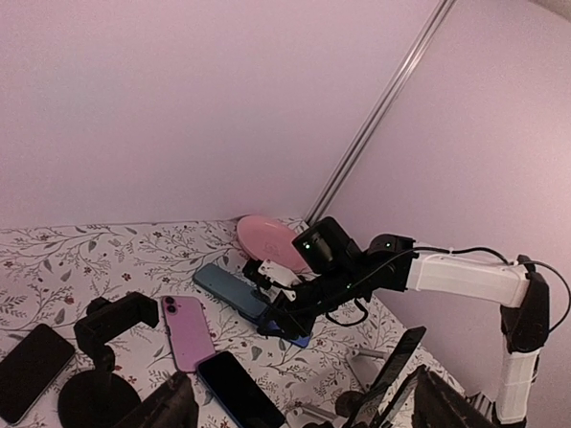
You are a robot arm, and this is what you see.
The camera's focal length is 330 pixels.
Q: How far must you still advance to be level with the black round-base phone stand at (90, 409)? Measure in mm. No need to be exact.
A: 104 millimeters
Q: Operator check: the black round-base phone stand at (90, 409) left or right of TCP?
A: Left
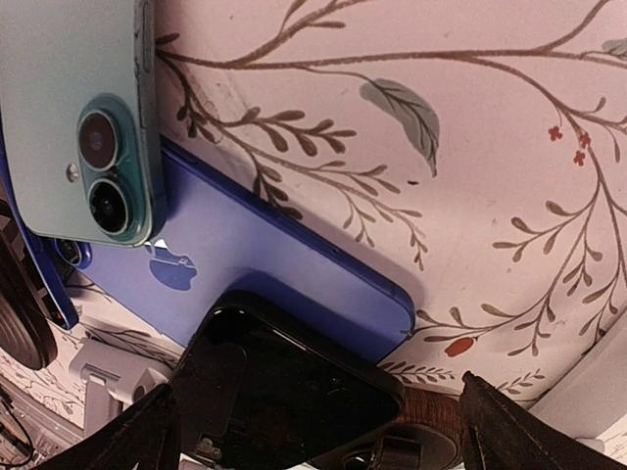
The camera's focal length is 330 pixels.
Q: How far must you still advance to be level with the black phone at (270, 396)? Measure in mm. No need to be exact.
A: 16 millimeters
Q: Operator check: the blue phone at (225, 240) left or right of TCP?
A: Left
